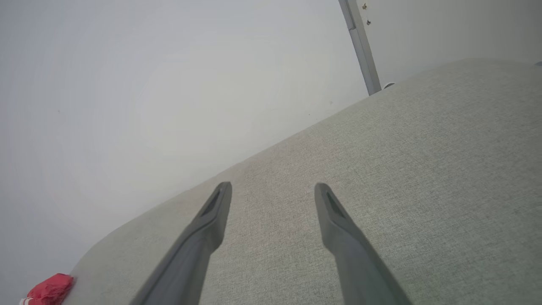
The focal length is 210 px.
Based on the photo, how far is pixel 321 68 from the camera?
550mm

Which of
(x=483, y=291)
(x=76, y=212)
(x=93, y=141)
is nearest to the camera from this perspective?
(x=483, y=291)

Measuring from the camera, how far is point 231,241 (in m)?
0.267

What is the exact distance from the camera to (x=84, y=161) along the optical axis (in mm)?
639

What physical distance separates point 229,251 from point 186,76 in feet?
1.510

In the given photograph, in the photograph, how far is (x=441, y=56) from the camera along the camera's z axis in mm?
599

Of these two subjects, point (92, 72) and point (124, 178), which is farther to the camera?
point (124, 178)

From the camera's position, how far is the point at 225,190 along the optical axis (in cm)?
9.9

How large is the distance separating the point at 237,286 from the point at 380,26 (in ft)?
2.236

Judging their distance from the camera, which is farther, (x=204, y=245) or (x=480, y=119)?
(x=480, y=119)

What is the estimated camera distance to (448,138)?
9.00 inches

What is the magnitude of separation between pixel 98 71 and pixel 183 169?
343 millimetres

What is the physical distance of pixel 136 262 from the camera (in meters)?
0.352

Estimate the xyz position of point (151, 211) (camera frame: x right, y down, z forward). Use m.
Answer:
(-0.299, 0.149, 0.524)

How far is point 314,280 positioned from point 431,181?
14.6cm

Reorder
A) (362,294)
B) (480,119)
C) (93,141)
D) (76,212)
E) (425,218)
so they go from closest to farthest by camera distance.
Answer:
(362,294)
(425,218)
(480,119)
(93,141)
(76,212)

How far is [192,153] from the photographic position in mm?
646

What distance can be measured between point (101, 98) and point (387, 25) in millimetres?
799

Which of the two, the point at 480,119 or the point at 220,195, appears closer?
the point at 220,195

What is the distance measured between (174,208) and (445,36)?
847 mm

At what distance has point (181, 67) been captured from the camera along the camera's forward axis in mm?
530

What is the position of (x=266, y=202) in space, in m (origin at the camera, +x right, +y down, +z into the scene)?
(-0.004, 0.069, 0.289)

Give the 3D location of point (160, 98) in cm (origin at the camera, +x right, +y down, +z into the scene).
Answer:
(-29.5, -14.6, 56.1)
